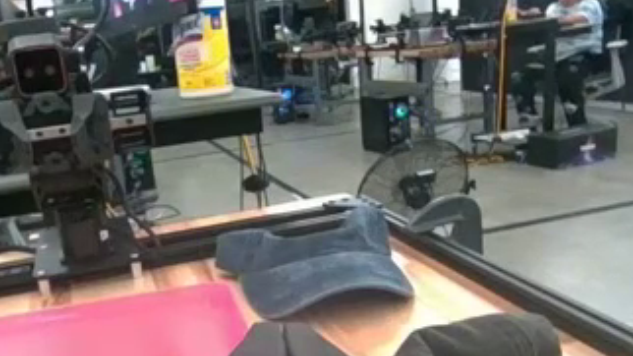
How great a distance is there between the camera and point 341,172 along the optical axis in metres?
3.81

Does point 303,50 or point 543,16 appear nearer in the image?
point 543,16

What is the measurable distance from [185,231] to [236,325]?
14.41 inches

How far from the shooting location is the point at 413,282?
657mm

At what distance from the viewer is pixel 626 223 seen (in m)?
3.04

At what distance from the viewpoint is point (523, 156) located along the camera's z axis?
4216 millimetres

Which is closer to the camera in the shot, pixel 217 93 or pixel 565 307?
pixel 565 307

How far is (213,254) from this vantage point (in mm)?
776

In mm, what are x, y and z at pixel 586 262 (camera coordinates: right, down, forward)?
(1042, 340, 2629)

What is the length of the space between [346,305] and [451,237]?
0.21 m

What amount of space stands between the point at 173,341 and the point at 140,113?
0.21m

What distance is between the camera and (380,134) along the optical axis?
425.4cm

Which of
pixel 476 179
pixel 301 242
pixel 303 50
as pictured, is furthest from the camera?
pixel 303 50

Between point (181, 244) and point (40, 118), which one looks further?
point (181, 244)

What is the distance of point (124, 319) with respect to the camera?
0.49 metres

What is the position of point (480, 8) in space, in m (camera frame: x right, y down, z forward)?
(1.041, -1.084, 4.453)

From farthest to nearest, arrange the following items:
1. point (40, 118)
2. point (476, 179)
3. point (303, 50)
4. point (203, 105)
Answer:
point (303, 50), point (476, 179), point (203, 105), point (40, 118)

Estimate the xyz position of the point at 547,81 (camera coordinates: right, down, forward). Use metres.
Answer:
(1.356, -0.559, 4.104)

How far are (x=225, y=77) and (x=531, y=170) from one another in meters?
3.21

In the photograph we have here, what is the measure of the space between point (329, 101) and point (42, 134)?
5.07 m

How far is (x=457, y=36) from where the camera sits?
429.1cm

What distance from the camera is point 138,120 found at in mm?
582

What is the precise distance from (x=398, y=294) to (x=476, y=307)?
0.247 feet
